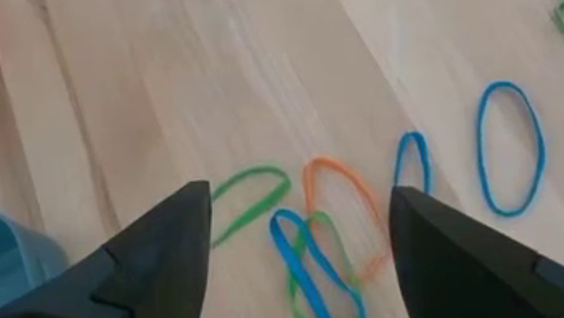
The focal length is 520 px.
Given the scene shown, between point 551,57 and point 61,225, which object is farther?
point 61,225

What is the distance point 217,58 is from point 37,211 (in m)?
0.154

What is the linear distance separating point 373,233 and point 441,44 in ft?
0.399

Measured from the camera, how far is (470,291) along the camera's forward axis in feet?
0.253

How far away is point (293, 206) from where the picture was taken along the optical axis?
308 millimetres

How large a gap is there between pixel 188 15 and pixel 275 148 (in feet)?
0.375

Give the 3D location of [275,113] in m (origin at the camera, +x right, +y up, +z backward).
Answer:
(-0.004, 0.029, -0.323)

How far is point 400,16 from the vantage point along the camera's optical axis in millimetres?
324

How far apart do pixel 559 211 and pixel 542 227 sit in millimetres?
13

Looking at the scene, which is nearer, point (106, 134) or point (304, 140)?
point (304, 140)

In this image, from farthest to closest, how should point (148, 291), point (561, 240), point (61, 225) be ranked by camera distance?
point (61, 225) > point (561, 240) > point (148, 291)

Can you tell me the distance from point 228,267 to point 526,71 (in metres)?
0.207

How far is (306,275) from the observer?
29.7cm

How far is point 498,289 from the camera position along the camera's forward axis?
7.0 cm

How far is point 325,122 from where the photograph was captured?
1.039ft

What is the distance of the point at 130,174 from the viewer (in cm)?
32.9

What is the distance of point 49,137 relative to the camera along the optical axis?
13.54 inches

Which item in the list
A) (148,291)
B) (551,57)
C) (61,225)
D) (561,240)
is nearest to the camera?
(148,291)

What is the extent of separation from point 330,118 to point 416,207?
22.5cm

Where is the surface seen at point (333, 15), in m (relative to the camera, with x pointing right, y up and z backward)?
(0.033, 0.093, -0.332)

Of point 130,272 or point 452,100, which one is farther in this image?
point 452,100

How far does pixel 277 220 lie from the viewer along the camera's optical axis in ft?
1.007

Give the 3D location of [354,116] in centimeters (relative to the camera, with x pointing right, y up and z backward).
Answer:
(4.3, 2.6, -31.5)
